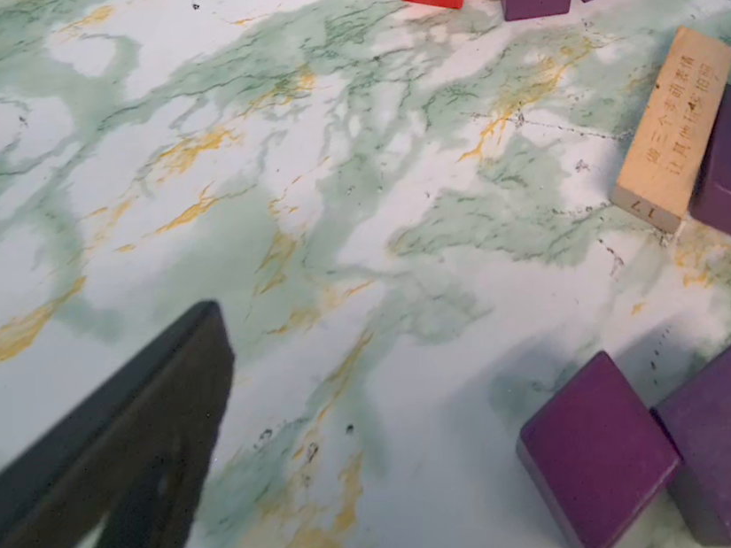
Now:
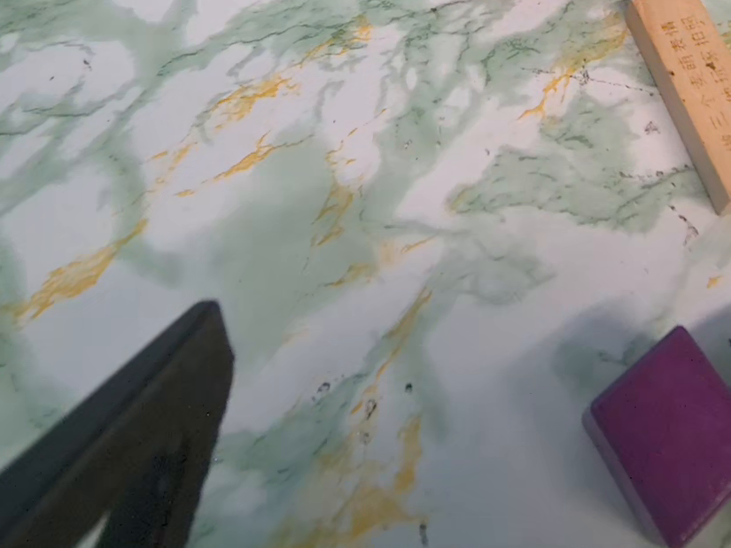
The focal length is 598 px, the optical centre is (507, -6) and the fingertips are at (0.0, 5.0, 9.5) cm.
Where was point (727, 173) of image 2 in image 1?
[651, 205]
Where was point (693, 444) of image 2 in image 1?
[613, 462]
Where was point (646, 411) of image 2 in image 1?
[572, 434]
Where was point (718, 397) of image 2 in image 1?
[636, 415]
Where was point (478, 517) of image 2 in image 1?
out of view
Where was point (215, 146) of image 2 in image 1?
[157, 199]
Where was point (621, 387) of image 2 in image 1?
[548, 412]
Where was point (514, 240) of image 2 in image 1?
[452, 279]
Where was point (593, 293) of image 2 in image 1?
[527, 326]
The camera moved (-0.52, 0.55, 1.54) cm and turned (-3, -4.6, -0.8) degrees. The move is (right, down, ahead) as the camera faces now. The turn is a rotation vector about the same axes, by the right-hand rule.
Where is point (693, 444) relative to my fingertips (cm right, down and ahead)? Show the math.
Match in image 1: (613, 462)
Lens distortion: small
Corrected for the turn = (613, 462) rotated by (3, 4.6, 0.8) degrees = (652, 422)
Parallax in x = 652 - 693 = -41 px
Pixels from centre = 652 - 507 = 145 px
Depth = (focal length · move right - pixels from centre · move ahead) / parallax = (598 · (-0.52) - 145 · 1.54) / (-41) = (-310.96 - 223.3) / (-41) = -534.26 / (-41) = 13.0 cm
Right of the camera ≈ 4.0 cm
Down from the camera ≈ 9.2 cm
From the fingertips = (right, down, depth) - fingertips = (4.0, 9.2, 13.0) - (0.0, 5.0, 9.5) = (4.0, 4.2, 3.5) cm
Between the fingers? no
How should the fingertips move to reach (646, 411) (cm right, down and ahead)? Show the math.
Match in image 1: (572, 434)
Lens distortion: small
Corrected for the turn = (572, 434) rotated by (3, 4.6, 0.8) degrees = (612, 393)
Parallax in x = 612 - 646 = -34 px
Pixels from centre = 612 - 507 = 105 px
Depth = (focal length · move right - pixels from centre · move ahead) / parallax = (598 · (-0.52) - 105 · 1.54) / (-34) = (-310.96 - 161.7) / (-34) = -472.66 / (-34) = 13.9 cm
Right of the camera ≈ 3.2 cm
Down from the camera ≈ 9.1 cm
From the fingertips = (right, down, depth) - fingertips = (3.2, 9.1, 13.9) - (0.0, 5.0, 9.5) = (3.2, 4.1, 4.4) cm
Between the fingers? no
